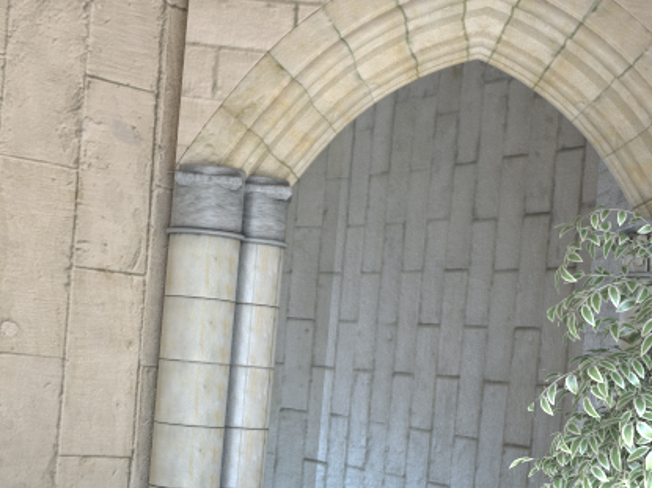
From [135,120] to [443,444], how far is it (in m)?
4.13

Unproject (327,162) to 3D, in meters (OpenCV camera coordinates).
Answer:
(0.01, -0.59, 10.24)

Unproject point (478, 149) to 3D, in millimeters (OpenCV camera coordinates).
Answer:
(942, -575, 8735)

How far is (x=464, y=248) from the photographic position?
8731 millimetres

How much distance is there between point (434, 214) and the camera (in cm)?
906

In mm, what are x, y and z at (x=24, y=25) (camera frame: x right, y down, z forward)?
(-1030, -739, 4845)

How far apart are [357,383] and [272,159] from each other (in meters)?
4.52

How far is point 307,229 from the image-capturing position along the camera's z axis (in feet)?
33.8

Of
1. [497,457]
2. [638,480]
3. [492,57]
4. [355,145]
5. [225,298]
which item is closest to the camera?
[638,480]

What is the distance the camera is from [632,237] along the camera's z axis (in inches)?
211

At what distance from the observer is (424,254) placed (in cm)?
909

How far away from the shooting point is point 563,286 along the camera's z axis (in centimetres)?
788

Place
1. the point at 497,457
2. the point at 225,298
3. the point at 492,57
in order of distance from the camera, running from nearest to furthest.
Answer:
the point at 225,298
the point at 492,57
the point at 497,457

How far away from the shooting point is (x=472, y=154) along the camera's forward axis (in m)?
8.79

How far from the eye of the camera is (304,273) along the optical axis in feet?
33.7

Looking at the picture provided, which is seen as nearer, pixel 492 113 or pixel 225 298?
pixel 225 298

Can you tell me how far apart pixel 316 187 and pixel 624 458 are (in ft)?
21.5

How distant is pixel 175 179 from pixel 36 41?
671 millimetres

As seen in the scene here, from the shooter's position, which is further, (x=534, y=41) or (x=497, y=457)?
(x=497, y=457)

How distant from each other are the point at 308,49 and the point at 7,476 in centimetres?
188

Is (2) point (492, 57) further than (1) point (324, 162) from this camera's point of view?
No

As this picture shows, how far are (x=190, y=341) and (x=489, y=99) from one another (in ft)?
13.7

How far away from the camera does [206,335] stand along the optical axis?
16.4 ft
